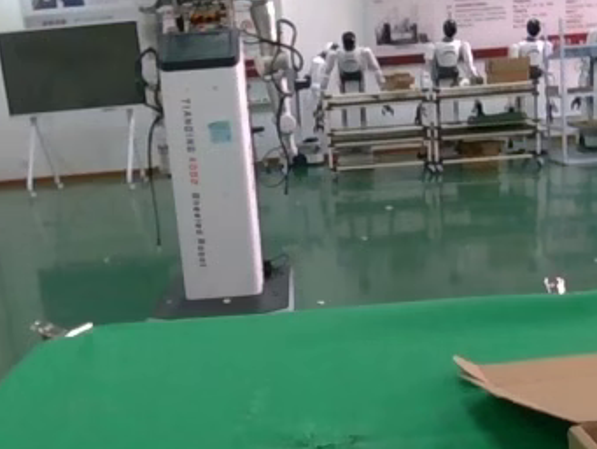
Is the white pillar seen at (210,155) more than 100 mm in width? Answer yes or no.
yes
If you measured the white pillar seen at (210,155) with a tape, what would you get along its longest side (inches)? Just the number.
42.8
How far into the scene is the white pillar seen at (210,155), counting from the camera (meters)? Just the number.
2.755
